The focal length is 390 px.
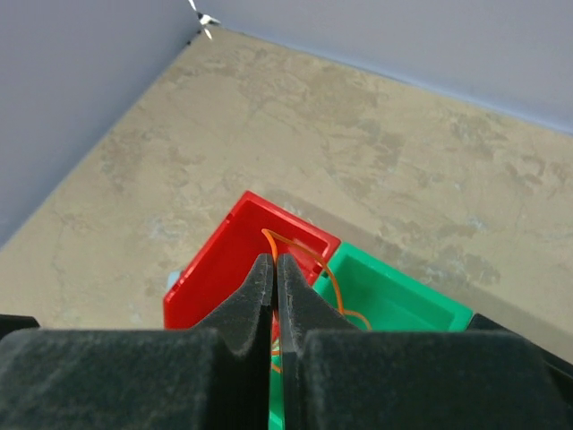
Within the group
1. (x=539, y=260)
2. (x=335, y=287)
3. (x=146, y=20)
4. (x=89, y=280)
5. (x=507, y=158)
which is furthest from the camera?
(x=146, y=20)

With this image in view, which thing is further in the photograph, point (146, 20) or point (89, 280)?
point (146, 20)

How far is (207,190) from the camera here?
0.529m

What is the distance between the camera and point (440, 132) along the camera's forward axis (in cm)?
47.0

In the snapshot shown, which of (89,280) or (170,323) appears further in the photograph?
(89,280)

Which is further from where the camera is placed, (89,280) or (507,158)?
(89,280)

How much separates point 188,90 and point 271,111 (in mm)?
168

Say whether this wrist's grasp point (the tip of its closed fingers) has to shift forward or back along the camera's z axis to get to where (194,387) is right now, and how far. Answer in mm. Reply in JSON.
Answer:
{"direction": "back", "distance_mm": 118}

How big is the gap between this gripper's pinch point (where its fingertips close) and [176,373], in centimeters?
11.8

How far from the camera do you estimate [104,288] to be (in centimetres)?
50.3

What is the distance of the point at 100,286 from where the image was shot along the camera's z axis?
0.506 m

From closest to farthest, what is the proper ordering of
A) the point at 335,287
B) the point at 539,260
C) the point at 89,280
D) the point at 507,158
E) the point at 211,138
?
1. the point at 335,287
2. the point at 539,260
3. the point at 507,158
4. the point at 89,280
5. the point at 211,138

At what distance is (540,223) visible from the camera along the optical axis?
390mm

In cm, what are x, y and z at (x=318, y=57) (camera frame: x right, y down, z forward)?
(4.7, -23.5, 58.6)

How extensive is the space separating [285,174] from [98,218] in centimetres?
28.7

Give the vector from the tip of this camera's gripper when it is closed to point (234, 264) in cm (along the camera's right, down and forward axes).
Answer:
(-5.4, 3.8, 28.4)

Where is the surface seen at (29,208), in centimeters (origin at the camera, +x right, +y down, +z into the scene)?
(-43.9, -1.1, 65.2)

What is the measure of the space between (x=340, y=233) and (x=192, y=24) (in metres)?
0.541

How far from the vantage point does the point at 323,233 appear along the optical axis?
14.35 inches

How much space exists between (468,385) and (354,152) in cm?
47.4

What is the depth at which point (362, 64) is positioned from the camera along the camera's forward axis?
0.551 metres

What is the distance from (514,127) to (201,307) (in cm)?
40.5

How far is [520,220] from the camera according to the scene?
0.397m

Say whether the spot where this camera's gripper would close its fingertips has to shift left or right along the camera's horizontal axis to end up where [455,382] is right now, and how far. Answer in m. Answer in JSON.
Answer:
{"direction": "right", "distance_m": 0.018}

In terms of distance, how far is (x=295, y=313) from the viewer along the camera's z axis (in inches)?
3.43

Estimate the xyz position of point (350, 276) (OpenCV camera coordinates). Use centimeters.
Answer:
(6.1, 5.8, 37.1)

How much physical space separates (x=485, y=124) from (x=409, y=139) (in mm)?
86
